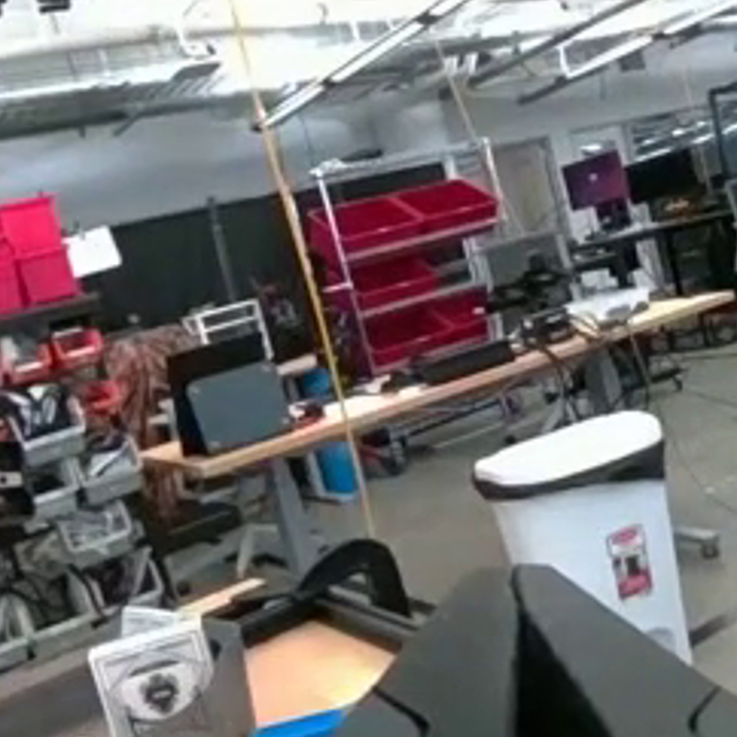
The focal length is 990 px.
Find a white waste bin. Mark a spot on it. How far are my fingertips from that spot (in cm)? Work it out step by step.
Where the fingertips would meet: pixel (502, 604), depth ≈ 10.9 cm
White waste bin: pixel (574, 485), depth ≈ 218.9 cm
Ahead = object depth − fingertip depth = 218.9 − 10.9 = 208.0 cm
Right of the fingertips ≈ 36.0 cm
Down from the fingertips ≈ 9.2 cm
Straight-line distance = √(ahead² + right² + down²) = √(208.0² + 36.0² + 9.2²) = 211.3 cm
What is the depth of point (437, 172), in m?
5.433
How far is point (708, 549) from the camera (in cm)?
304.6
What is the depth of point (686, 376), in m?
5.477
